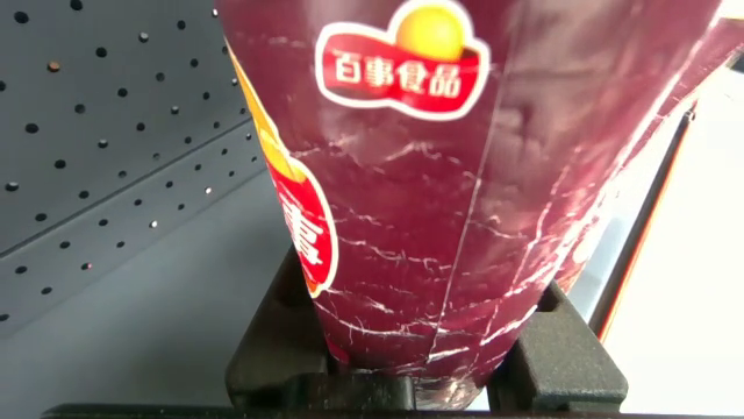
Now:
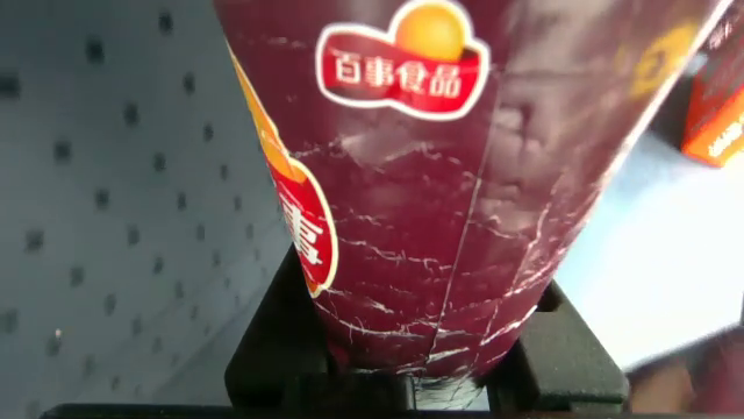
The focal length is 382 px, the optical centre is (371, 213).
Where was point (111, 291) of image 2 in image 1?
[143, 108]
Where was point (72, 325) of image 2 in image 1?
[118, 123]
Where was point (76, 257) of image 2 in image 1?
[126, 69]
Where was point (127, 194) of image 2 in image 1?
[160, 34]
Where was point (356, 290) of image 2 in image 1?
on the gripper
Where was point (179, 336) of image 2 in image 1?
[185, 176]
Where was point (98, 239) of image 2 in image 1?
[140, 61]
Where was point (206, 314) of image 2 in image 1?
[206, 167]
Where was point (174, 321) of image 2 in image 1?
[183, 160]
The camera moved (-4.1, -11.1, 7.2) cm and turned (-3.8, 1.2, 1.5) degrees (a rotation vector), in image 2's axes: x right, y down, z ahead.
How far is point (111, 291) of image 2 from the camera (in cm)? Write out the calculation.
In image 1: (143, 108)
Lens distortion: small
Corrected for the turn = (143, 108) rotated by (3.8, -1.2, -1.5) degrees = (124, 85)
Parallax in y = 85 − 291 = -206 px
Pixels from centre = 85 − 213 = -128 px
Depth = (focal length × move down − pixels from centre × move ahead) / parallax = (382 × (-11.1) − (-128) × 7.2) / (-206) = (-4240.2 − (-921.6)) / (-206) = -3318.6 / (-206) = 16.1 cm
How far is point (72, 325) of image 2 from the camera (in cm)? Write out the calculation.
In image 1: (118, 123)
Lens distortion: small
Corrected for the turn = (118, 123) rotated by (3.8, -1.2, -1.5) degrees = (99, 101)
Parallax in y = 101 − 325 = -224 px
Pixels from centre = 101 − 213 = -112 px
Depth = (focal length × move down − pixels from centre × move ahead) / parallax = (382 × (-11.1) − (-112) × 7.2) / (-224) = (-4240.2 − (-806.4)) / (-224) = -3433.8 / (-224) = 15.3 cm
